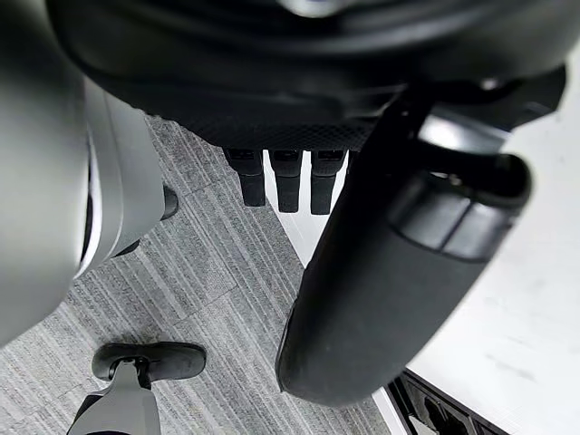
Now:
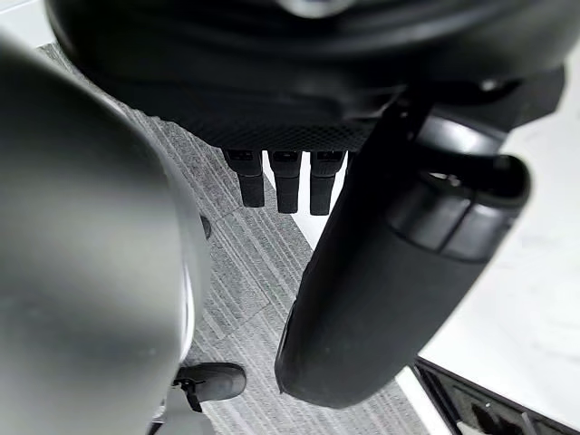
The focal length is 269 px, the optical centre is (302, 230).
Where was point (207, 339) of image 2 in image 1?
[168, 318]
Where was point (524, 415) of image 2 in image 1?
[469, 418]
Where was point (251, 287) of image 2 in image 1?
[218, 268]
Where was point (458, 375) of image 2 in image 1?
[416, 374]
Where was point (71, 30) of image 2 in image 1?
on the gripper
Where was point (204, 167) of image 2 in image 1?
[176, 136]
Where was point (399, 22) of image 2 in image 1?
on the gripper
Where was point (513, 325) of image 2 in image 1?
[468, 333]
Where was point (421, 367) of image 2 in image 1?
hidden
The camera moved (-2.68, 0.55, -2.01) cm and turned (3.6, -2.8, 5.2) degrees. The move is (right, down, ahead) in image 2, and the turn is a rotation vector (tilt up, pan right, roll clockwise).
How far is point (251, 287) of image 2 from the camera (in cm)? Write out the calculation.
In image 1: (218, 268)
Lens distortion: small
With the camera's turn undone = (218, 268) rotated by (-3.6, 2.8, -5.2) degrees = (236, 292)
Parallax in x = 236 - 251 = -15 px
Pixels from centre = 236 - 302 = -66 px
Depth = (focal length × move right - pixels from centre × move ahead) / parallax = (269 × (-2.68) - (-66) × (-2.01)) / (-15) = (-720.92 - 132.66) / (-15) = -853.58 / (-15) = 56.9 cm
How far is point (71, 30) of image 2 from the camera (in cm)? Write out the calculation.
In image 1: it moves with the camera, so can't triangulate
Estimated depth ≈ 4.3 cm
